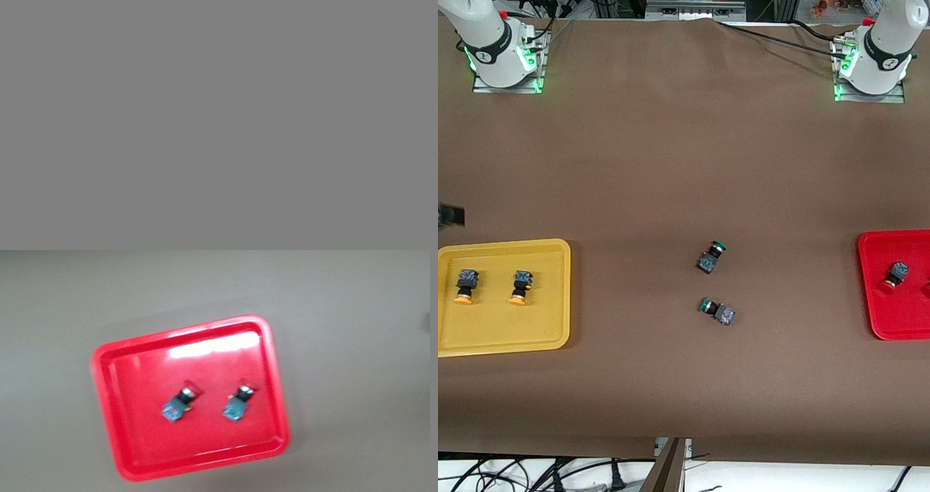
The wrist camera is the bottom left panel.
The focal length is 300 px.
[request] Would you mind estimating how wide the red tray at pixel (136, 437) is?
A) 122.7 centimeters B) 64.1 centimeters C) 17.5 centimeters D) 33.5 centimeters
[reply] D
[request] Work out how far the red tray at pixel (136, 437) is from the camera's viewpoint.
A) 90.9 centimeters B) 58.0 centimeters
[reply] B
